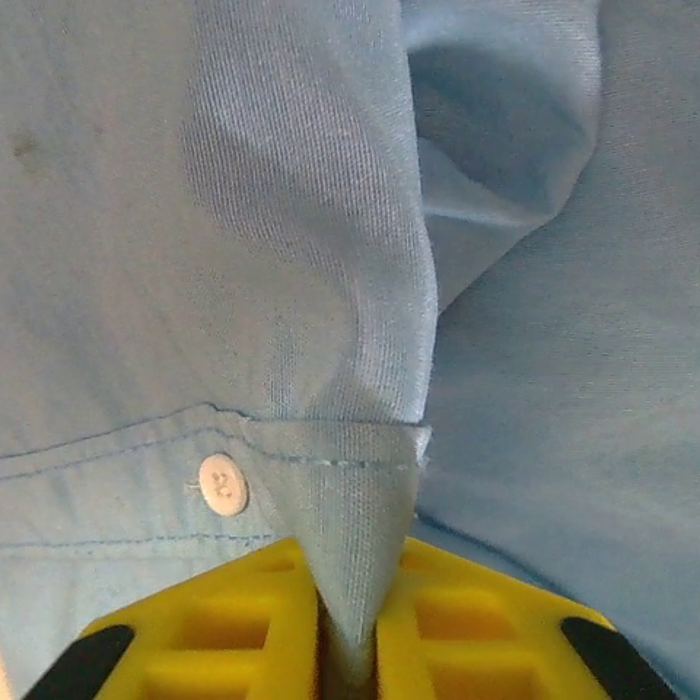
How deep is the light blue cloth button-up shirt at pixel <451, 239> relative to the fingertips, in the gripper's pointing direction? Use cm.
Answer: 5.5
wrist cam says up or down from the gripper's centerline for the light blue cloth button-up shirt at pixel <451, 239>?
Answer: up
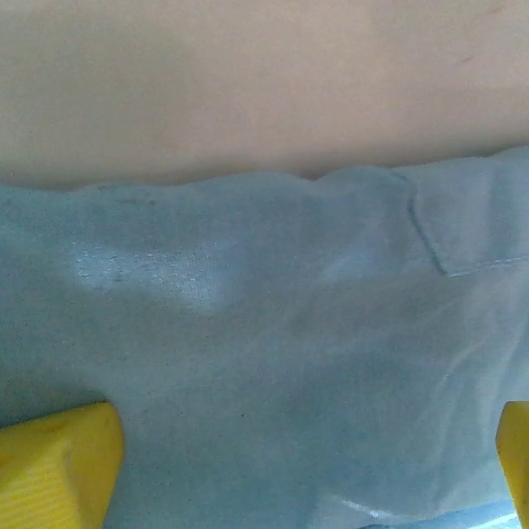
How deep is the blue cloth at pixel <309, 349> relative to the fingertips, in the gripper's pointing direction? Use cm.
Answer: 1.5
